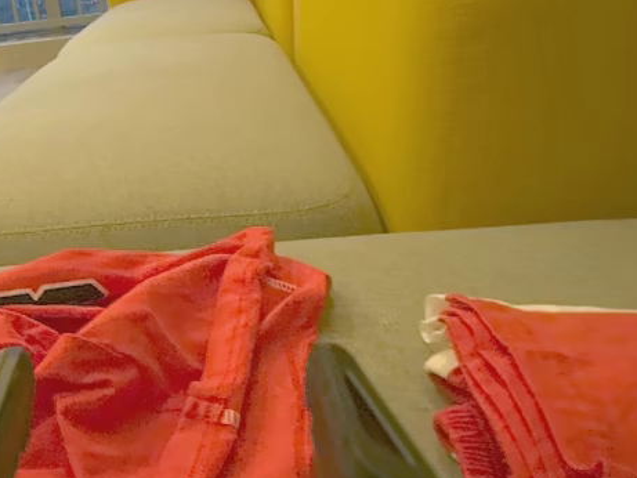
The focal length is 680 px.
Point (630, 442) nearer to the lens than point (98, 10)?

yes

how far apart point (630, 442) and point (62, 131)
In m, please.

0.764

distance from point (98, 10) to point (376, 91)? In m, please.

3.460

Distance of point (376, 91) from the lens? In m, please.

0.775

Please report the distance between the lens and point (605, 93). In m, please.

0.620

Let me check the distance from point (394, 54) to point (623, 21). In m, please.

0.189

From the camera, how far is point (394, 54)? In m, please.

0.701

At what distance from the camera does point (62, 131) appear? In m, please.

0.842

